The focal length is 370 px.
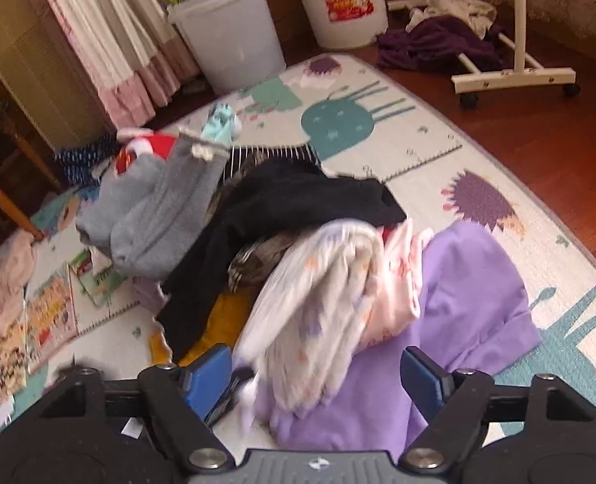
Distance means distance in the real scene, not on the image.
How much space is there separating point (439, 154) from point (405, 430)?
0.514m

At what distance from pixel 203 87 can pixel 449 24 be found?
0.852 metres

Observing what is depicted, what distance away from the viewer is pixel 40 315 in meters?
0.725

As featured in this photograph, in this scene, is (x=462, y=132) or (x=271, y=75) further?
(x=271, y=75)

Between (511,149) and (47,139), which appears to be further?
(47,139)

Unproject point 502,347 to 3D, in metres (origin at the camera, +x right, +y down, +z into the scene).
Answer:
(0.249, 0.126, 0.383)

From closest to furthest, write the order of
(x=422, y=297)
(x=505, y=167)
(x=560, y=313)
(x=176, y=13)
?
(x=422, y=297) < (x=560, y=313) < (x=505, y=167) < (x=176, y=13)

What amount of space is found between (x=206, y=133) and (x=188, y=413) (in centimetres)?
52.8

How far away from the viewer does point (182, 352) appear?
1.594ft

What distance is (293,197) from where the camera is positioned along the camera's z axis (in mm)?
428

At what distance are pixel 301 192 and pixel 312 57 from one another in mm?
918

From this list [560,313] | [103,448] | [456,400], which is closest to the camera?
[103,448]

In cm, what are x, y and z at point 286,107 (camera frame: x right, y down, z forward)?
(-3.2, -36.0, 93.5)

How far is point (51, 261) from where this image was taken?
34.26 inches

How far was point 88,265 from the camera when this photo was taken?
77.5 cm

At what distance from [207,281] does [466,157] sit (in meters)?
0.502

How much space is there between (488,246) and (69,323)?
2.597 ft

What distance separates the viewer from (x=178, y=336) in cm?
49.5

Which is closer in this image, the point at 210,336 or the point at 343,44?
the point at 210,336

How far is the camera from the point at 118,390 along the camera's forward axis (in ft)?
0.259

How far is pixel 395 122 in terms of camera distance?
751 millimetres

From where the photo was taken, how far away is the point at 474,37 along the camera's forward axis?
33.64 inches

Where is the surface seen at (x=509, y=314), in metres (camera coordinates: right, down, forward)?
(0.261, 0.087, 0.394)
